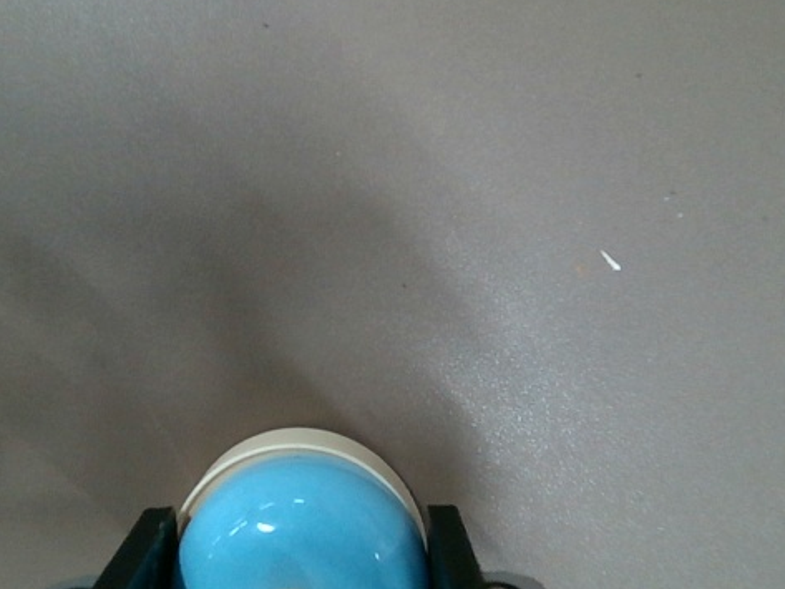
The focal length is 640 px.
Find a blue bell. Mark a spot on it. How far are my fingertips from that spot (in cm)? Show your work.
Where the fingertips would meet: pixel (300, 533), depth ~ 16.4 cm
Blue bell: pixel (299, 561), depth ~ 12.3 cm
Forward = object depth - fingertip depth = 12.3 - 16.4 = -4.1 cm
Right of the fingertips ~ 0.2 cm
Down from the fingertips ~ -0.9 cm
Straight-line distance = sqrt(forward**2 + right**2 + down**2) = sqrt((-4.1)**2 + 0.2**2 + (-0.9)**2) = 4.2 cm
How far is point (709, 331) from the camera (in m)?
0.16
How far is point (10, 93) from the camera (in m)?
0.16
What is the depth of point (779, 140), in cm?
15.8
